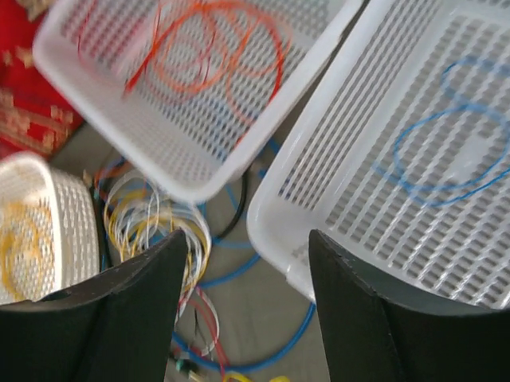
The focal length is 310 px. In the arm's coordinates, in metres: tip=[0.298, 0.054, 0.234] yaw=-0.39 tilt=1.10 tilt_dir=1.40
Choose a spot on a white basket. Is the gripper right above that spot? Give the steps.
White basket: at (181, 143)
Going straight down, the gripper lands at: (325, 245)
Error right in the picture: about -0.174 m
Error up in the picture: about 0.131 m
Picture right, in the arm's axes = (cos(yaw), sin(yaw)) = (cos(-0.39), sin(-0.39)) = (0.925, -0.380)
Picture up, in the arm's axes = (-sin(yaw), cos(yaw)) = (0.380, 0.925)
Move = error right * picture right + error up * picture up = -0.174 * (0.925, -0.380) + 0.131 * (0.380, 0.925) = (-0.111, 0.187) m
Goal = tip + move = (0.298, 0.054) + (-0.111, 0.187) = (0.187, 0.241) m
Distance to move = sqrt((-0.111)^2 + 0.187^2) = 0.217 m
Lined up (within 0.02 m)? 0.217 >= 0.02, so no
